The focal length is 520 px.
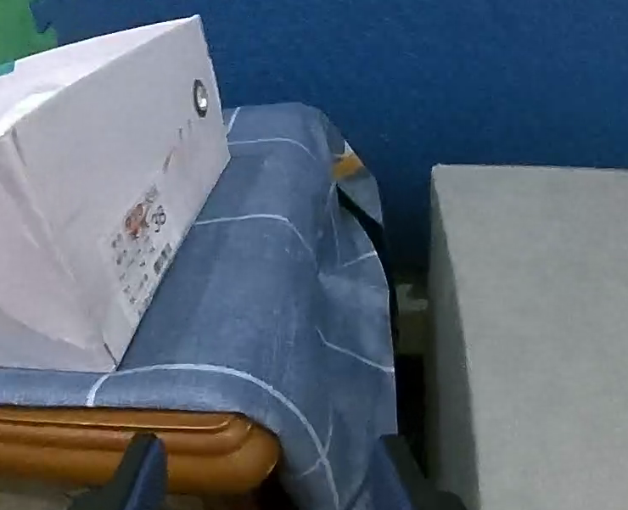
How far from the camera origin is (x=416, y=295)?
628mm

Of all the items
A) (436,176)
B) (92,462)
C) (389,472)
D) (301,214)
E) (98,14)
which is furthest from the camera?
(98,14)

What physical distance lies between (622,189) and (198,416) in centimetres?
36.4

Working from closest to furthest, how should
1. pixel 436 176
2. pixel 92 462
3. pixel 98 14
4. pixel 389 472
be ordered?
pixel 389 472 → pixel 92 462 → pixel 436 176 → pixel 98 14

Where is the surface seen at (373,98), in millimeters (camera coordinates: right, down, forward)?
(63, -160, 513)

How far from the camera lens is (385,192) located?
1.885 feet

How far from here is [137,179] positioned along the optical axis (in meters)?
0.240

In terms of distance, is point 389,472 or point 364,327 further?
point 364,327

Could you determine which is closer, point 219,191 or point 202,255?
point 202,255

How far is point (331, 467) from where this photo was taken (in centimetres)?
24.3

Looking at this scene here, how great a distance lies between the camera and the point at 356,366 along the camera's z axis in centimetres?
35.7

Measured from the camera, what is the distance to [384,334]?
396 mm

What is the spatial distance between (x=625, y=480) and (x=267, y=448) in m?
0.149

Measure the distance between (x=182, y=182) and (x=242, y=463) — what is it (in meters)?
0.171

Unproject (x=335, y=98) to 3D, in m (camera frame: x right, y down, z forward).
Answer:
(0.024, -0.161, 0.520)

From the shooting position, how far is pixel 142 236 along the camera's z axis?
0.241 m

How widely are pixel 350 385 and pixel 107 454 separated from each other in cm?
18.9

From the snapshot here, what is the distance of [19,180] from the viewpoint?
157 mm

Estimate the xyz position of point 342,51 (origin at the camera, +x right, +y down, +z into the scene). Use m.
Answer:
(0.031, -0.203, 0.489)

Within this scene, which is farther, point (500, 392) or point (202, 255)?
point (202, 255)

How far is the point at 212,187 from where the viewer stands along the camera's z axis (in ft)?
1.130

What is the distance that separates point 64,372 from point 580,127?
0.519 metres

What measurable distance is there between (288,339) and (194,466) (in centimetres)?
7.4
